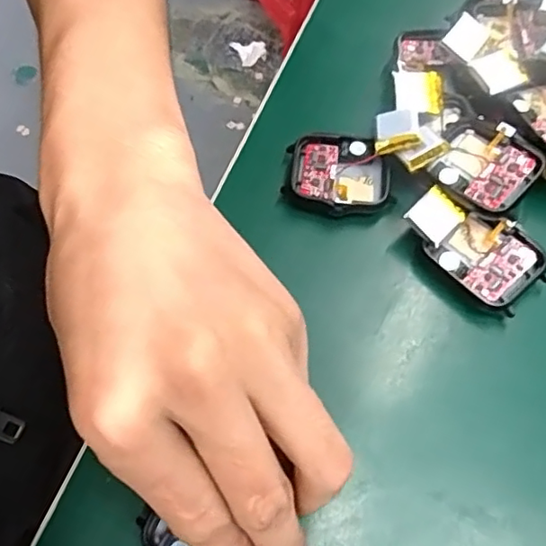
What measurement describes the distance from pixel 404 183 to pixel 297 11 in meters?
0.940

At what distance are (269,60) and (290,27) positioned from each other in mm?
80

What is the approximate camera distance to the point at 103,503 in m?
0.211

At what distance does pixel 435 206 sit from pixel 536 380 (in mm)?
77

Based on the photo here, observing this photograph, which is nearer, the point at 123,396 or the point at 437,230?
the point at 123,396

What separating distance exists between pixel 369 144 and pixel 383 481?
141 mm

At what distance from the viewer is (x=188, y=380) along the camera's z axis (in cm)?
13.9

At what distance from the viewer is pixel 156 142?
0.642ft

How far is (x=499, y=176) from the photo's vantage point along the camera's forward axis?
0.799 feet

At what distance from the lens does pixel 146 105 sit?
0.671 ft

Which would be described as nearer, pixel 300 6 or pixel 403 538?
pixel 403 538

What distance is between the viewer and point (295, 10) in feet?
3.566

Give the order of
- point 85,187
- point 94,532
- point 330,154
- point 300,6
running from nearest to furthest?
1. point 85,187
2. point 94,532
3. point 330,154
4. point 300,6

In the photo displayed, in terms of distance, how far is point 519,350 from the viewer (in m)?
0.236

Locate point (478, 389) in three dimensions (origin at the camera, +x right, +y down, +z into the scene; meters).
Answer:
(0.078, 0.044, 0.226)

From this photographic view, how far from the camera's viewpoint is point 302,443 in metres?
0.160

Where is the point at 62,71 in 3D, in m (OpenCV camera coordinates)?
(-0.078, -0.074, 0.212)

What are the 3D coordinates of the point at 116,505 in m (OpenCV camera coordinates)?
(-0.057, 0.084, 0.211)

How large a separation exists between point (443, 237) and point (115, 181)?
0.132 meters

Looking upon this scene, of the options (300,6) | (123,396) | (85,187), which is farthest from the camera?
(300,6)

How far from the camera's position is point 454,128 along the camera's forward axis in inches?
10.21

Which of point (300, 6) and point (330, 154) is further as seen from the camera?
point (300, 6)

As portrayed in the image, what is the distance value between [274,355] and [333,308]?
3.57 inches
